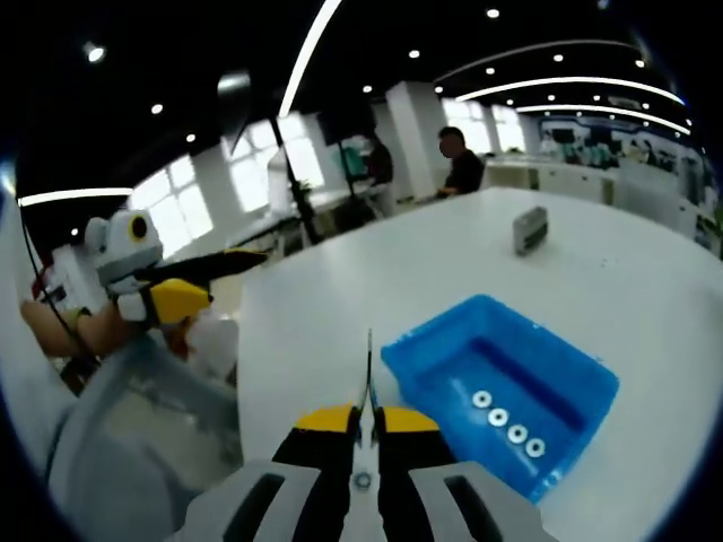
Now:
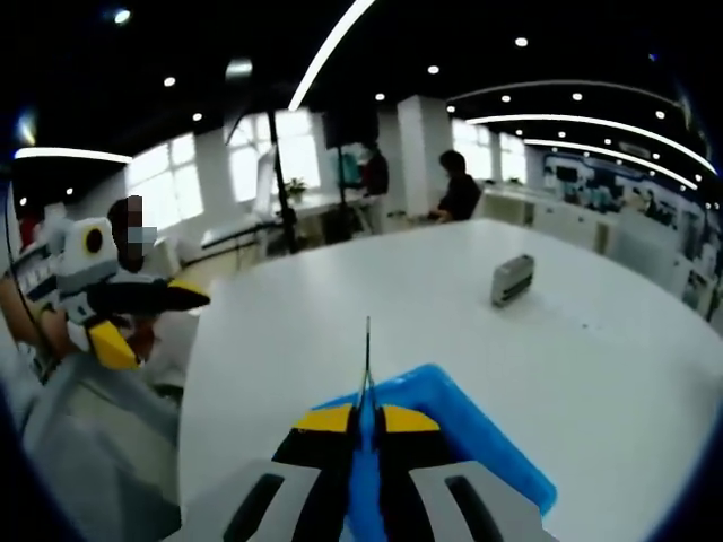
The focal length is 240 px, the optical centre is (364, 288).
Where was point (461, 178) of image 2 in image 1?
[463, 155]
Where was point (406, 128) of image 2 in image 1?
[398, 115]
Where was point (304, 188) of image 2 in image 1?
[310, 188]
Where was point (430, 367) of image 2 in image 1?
[478, 297]
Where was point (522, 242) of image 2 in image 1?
[533, 200]
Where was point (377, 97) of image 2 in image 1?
[365, 90]
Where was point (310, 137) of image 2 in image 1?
[306, 139]
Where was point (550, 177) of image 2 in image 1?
[548, 142]
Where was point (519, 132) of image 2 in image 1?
[509, 102]
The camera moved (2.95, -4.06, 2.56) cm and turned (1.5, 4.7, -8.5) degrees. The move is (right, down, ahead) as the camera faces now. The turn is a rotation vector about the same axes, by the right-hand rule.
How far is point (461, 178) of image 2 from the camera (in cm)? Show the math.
Same point in image 1: (463, 155)
Lens distortion: too large to triangulate
Depth ≈ 165.4 cm
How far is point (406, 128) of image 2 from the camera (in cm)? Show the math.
Same point in image 1: (398, 115)
Lens distortion: too large to triangulate
Depth ≈ 327.3 cm
